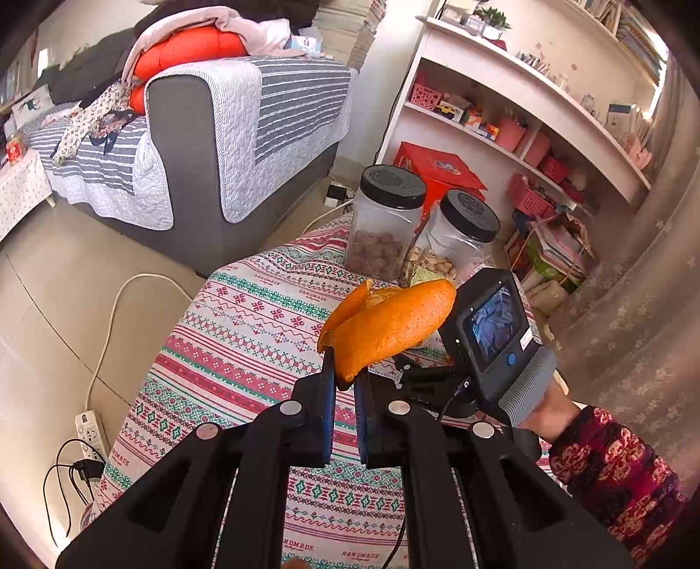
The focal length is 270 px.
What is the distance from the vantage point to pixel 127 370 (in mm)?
432

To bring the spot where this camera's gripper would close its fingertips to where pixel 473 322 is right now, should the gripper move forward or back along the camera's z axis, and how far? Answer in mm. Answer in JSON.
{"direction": "forward", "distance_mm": 38}

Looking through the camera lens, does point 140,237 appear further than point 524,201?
No

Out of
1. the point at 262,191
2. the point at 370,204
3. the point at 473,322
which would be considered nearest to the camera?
the point at 473,322

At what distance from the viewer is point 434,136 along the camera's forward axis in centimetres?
95.4

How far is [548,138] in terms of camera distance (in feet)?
2.22

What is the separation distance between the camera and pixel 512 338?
0.18 m

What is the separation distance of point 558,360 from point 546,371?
81.8cm

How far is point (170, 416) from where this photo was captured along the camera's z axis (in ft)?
0.72

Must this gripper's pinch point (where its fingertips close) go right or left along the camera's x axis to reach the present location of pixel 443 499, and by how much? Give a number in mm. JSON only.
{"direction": "right", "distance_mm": 20}

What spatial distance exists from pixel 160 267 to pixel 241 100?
1.678ft

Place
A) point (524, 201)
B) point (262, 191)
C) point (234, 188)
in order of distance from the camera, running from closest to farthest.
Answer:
point (234, 188), point (262, 191), point (524, 201)

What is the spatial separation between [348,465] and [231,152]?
47.0cm

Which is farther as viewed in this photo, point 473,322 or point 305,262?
point 305,262

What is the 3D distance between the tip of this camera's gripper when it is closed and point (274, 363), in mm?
194

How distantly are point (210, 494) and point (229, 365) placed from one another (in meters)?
0.26

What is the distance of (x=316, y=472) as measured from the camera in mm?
230

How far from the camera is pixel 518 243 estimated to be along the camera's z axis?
1021 mm

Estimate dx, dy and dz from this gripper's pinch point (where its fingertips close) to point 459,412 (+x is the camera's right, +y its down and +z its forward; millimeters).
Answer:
(94, 65, 59)

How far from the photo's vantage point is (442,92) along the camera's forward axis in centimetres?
73.9

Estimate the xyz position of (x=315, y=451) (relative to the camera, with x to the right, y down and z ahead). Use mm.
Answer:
(-8, 43, 62)

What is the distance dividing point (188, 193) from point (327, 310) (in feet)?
1.14

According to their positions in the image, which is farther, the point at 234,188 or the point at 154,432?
the point at 234,188

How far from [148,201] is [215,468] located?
59.4 cm

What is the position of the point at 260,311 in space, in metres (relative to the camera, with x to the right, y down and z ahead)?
(-0.109, 0.029, 0.337)

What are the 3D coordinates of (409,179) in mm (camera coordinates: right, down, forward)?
(88, -150, 339)

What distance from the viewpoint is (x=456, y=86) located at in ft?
2.39
